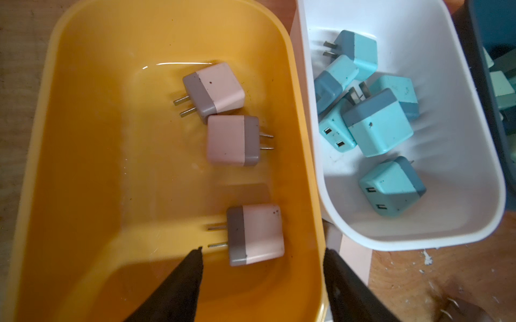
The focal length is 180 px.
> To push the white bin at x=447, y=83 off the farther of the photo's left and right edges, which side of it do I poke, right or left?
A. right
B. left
A. right
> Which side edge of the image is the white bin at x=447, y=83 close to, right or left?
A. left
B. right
B. right
